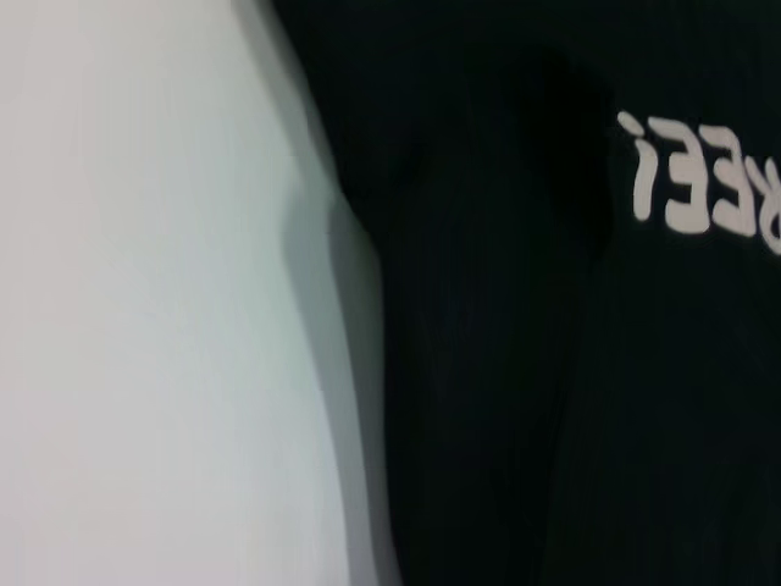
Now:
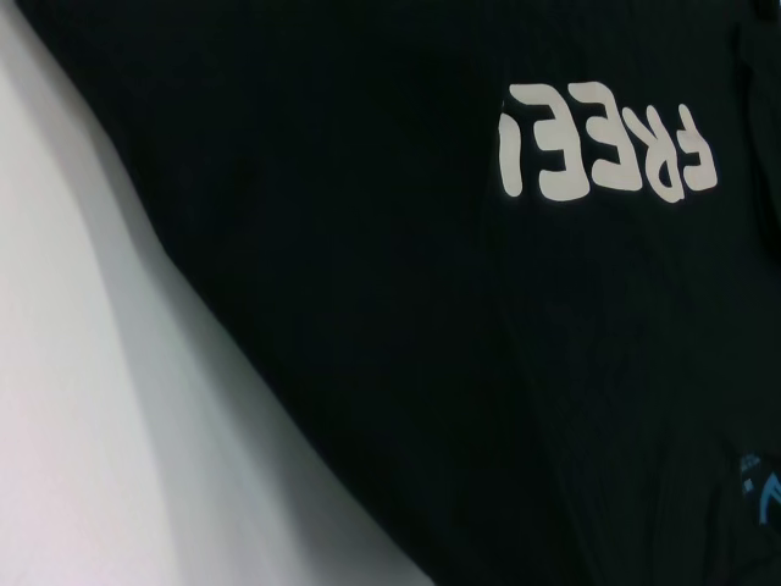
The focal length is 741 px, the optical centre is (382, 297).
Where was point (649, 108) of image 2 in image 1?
[769, 160]
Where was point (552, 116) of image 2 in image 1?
[685, 151]
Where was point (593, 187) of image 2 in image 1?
[712, 225]
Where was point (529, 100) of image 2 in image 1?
[666, 133]
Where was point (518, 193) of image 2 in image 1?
[645, 217]
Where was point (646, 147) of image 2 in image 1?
[762, 196]
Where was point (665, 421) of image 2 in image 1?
[749, 456]
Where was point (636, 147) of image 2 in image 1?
[754, 195]
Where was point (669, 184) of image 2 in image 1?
[778, 236]
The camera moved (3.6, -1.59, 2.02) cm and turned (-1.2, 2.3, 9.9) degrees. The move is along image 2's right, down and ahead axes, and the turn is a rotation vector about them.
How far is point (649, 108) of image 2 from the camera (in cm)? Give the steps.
Match in image 1: (769, 160)
Lens distortion: small
With the camera's turn undone = (769, 160) rotated by (1.2, -2.3, -9.9) degrees = (704, 86)
Disparity in x = 704 − 649 = 55 px
Pixels from centre = 704 − 382 = 322 px
Depth = (focal length × move right − pixels from centre × move ahead) ÷ disparity = (741 × 3.6 − 322 × 2.02) ÷ 55 = (2667.6 − 650.44) ÷ 55 = 2017.16 ÷ 55 = 36.7 cm
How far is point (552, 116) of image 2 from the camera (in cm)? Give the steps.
Match in image 1: (685, 151)
Lens distortion: small
With the camera's turn undone = (685, 151) rotated by (1.2, -2.3, -9.9) degrees = (622, 90)
Disparity in x = 622 − 552 = 70 px
Pixels from centre = 622 − 382 = 240 px
Depth = (focal length × move right − pixels from centre × move ahead) ÷ disparity = (741 × 3.6 − 240 × 2.02) ÷ 70 = (2667.6 − 484.8) ÷ 70 = 2182.8 ÷ 70 = 31.2 cm
